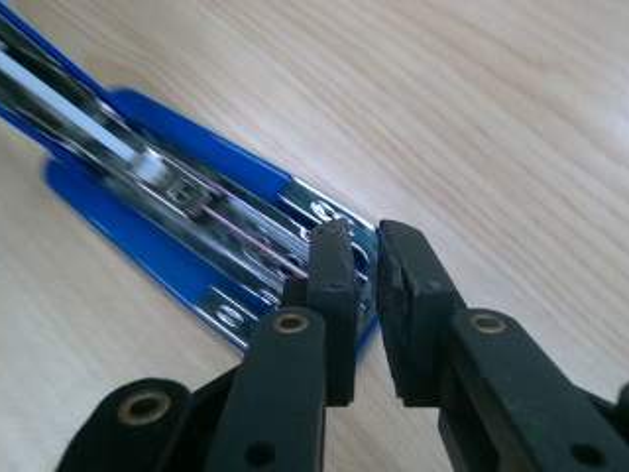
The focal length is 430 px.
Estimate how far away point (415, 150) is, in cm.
16.6
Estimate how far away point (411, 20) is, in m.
0.190
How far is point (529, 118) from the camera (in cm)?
17.0
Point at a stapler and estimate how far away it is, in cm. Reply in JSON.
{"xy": [203, 211], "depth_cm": 14.7}
